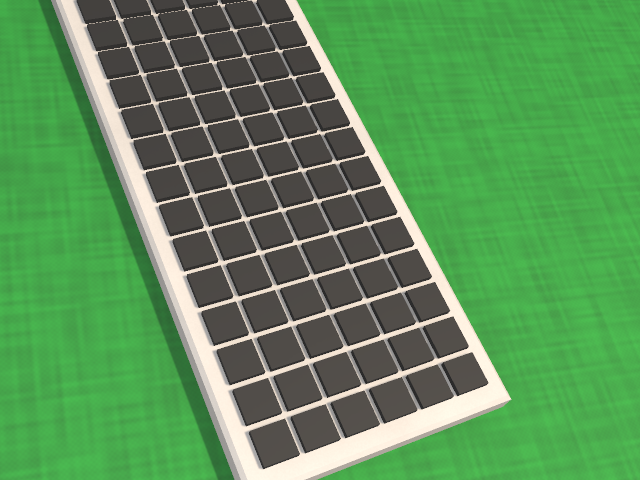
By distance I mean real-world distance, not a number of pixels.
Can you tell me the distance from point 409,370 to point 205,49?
199 millimetres

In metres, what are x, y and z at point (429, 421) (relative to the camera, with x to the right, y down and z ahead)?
(0.048, 0.079, 0.379)

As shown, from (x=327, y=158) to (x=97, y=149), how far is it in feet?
0.37

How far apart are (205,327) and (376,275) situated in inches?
3.34

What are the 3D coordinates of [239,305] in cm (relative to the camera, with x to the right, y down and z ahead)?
(-3.6, 2.9, 38.7)

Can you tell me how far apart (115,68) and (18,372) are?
160mm

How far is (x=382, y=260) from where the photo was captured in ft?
1.35

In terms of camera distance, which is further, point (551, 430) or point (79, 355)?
point (551, 430)

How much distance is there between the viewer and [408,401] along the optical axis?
37.8 cm

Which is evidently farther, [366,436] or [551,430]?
[551,430]

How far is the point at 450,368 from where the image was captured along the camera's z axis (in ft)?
1.28

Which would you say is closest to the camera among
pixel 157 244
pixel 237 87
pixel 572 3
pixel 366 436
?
pixel 366 436

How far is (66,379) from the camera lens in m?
0.37

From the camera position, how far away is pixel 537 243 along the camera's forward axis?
46.1cm

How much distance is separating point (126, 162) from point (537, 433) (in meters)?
0.23

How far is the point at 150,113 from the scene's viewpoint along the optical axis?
0.42 metres

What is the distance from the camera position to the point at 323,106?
45.3 cm

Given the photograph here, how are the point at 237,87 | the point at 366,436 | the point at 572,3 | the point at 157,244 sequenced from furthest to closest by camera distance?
the point at 572,3
the point at 237,87
the point at 157,244
the point at 366,436

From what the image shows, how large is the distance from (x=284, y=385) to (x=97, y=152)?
15.3 cm

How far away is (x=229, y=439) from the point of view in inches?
13.98

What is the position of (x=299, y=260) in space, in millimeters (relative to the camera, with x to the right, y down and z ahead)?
(-9, 9, 402)

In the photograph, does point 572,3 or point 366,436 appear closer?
point 366,436

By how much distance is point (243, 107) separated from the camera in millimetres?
441
